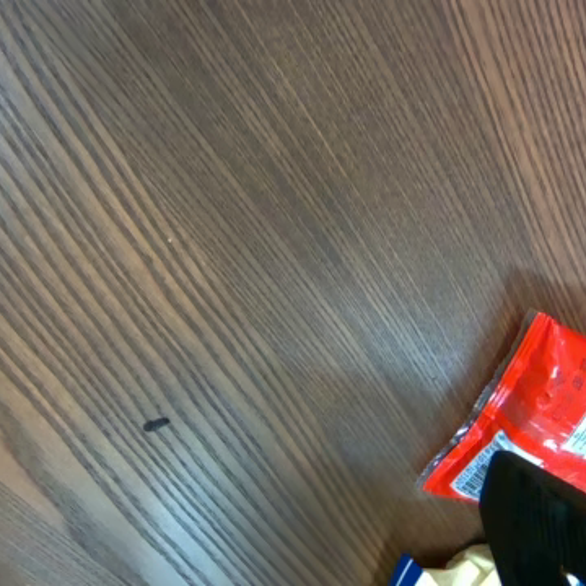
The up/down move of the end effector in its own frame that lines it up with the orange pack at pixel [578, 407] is 8cm down.
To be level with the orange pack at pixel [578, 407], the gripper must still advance 12cm.
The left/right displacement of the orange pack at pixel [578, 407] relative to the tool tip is 16cm right.
